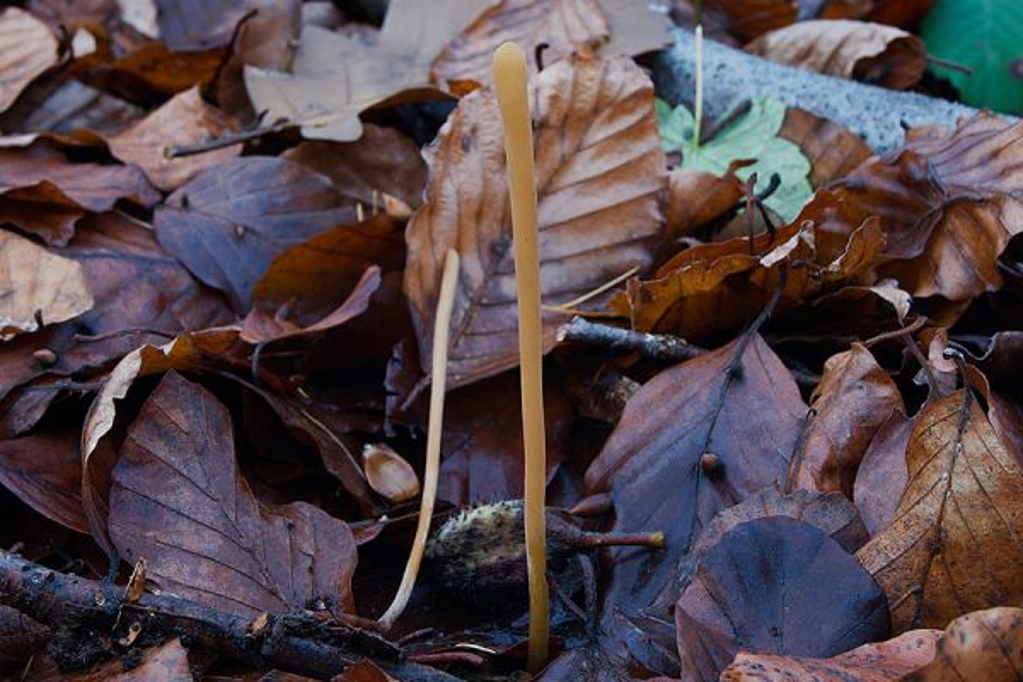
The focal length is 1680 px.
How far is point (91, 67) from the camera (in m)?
0.437
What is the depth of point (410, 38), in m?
0.414
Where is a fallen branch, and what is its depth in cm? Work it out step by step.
Location: (797, 91)
Opposite edges: (657, 63), (970, 115)
Size in pixels = sqrt((970 - 657)^2 + (115 - 63)^2) = 317 px
True size: about 7.3 cm
Depth = focal length * true size / size in pixels = 1680 * 7.3 / 317 = 38.7 cm
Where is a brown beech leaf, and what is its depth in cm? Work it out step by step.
Location: (572, 207)
Opposite edges: (421, 357), (640, 70)
Size in pixels = sqrt((640 - 421)^2 + (357 - 70)^2) = 361 px
True size: about 7.2 cm
Depth = focal length * true size / size in pixels = 1680 * 7.2 / 361 = 33.5 cm
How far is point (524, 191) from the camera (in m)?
0.237
